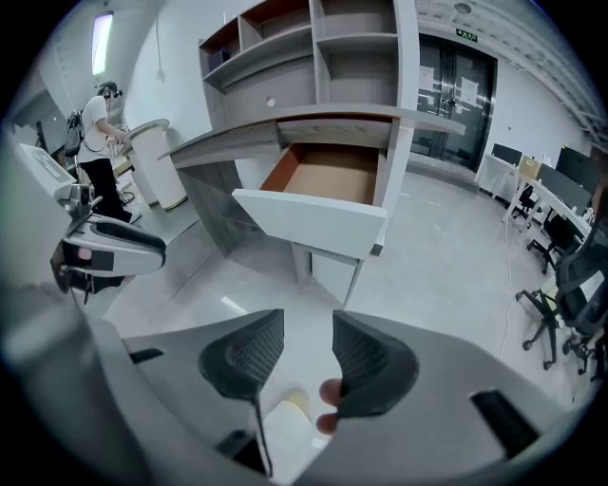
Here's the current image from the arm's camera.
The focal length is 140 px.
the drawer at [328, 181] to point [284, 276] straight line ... 62.9 cm.
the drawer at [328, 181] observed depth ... 26.4 cm.
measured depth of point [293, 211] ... 17.3 cm.
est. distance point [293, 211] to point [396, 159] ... 58.0 cm.
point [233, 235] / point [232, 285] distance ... 34.3 cm.
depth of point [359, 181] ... 24.6 cm.
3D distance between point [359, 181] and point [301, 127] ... 14.5 cm.
